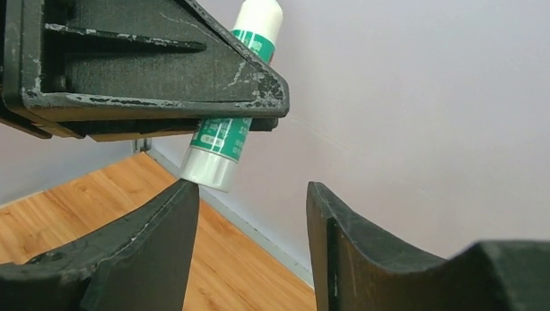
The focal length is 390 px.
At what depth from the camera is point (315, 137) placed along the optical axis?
559 mm

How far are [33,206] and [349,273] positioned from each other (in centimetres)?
72.1

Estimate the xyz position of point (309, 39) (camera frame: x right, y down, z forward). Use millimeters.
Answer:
(46, -155, 509)

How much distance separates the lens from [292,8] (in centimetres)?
50.9

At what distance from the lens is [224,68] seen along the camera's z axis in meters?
0.131

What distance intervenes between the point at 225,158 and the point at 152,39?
0.046 meters

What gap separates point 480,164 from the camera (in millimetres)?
426

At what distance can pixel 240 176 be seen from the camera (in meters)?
0.699

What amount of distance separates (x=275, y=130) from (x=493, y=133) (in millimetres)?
302

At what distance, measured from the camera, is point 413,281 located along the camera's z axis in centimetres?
4.5

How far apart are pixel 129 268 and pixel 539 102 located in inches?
16.34

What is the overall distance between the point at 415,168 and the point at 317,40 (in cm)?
20.6

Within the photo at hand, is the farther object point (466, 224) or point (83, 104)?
point (466, 224)

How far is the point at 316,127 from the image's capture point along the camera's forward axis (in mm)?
550

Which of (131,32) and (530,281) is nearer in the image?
(530,281)

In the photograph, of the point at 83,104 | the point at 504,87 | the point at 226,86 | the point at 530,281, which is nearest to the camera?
the point at 530,281

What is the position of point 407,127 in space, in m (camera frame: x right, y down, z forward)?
(0.159, -0.034, 0.464)

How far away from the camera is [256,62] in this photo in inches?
5.26

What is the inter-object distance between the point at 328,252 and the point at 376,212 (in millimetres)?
462

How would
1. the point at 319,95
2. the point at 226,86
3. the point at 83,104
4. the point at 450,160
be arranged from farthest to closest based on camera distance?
the point at 319,95
the point at 450,160
the point at 226,86
the point at 83,104

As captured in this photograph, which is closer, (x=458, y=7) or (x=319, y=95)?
(x=458, y=7)

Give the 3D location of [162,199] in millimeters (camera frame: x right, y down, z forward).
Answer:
(-36, 14, 122)

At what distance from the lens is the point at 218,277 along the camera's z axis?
0.606 meters
